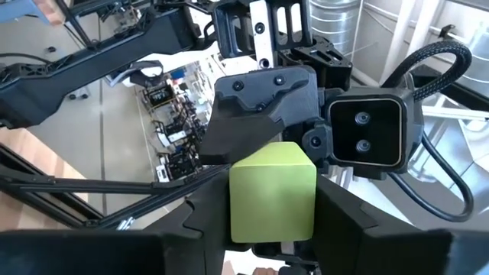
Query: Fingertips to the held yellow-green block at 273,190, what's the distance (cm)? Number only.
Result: 2.4
